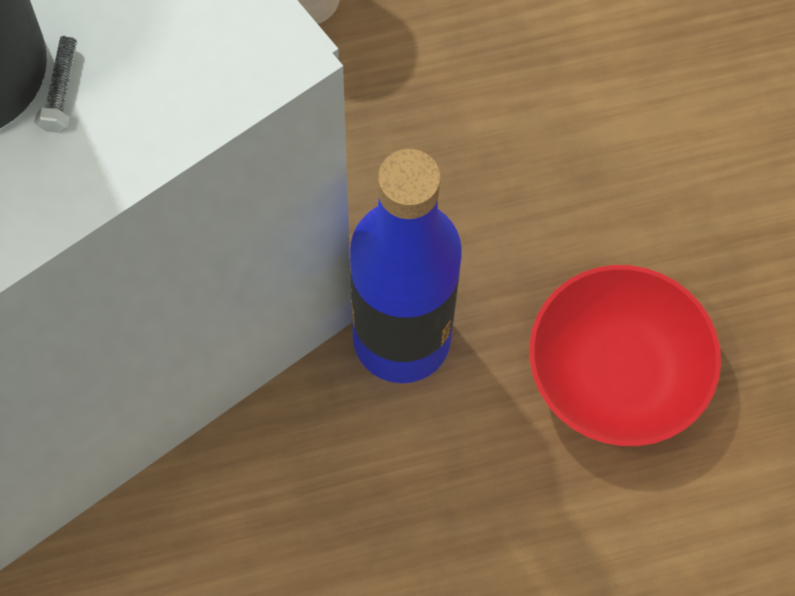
* **farthest of the bottle at [404, 273] and the bolt at [58, 88]:** The bottle.
* **farthest of point [67, 46] and the bowl at [625, 355]:** The bowl at [625, 355].
* **farthest of point [227, 306] and point [444, 202]:** Point [444, 202].
* **point [352, 221] depth estimate:** 106.8 centimeters.
* **the bottle at [404, 273] to the bolt at [58, 88] dist:** 23.1 centimeters.
* **spatial distance point [328, 3] to the bowl at [625, 355]:** 29.7 centimeters.
* **point [328, 3] distance to camera:** 109.8 centimeters.
* **distance point [227, 306] to point [67, 46]:** 19.7 centimeters.
